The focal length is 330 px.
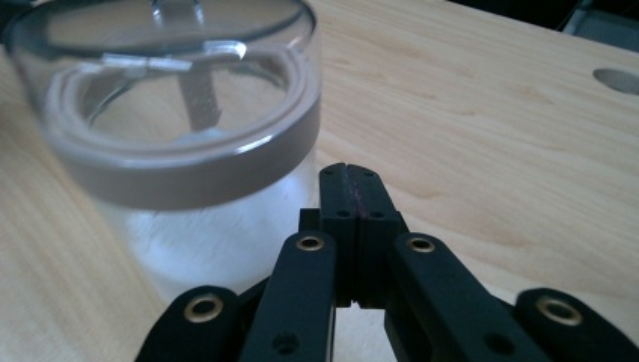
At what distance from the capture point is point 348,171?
0.116 meters

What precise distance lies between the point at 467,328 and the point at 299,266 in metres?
0.032

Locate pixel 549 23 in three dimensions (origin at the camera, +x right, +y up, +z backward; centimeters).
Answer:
(93.5, 63.9, -131.9)

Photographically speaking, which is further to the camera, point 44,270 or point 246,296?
point 44,270

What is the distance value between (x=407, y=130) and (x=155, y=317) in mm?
188

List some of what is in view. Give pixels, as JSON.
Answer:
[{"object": "jar", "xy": [181, 113]}]

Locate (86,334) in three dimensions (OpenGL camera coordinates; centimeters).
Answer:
(-9.4, -6.2, -13.1)

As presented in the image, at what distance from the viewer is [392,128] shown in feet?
0.768

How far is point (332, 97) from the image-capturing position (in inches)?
10.16

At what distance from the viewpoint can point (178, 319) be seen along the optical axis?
0.055 m

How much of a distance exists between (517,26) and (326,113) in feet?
0.969

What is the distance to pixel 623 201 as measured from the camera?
196 mm

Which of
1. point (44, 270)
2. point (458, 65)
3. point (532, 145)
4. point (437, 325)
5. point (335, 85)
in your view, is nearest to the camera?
point (437, 325)

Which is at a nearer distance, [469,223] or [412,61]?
[469,223]

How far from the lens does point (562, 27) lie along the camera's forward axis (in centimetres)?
128.1

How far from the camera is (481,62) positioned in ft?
1.024

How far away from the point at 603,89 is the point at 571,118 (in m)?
0.072

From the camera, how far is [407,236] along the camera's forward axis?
0.076 meters
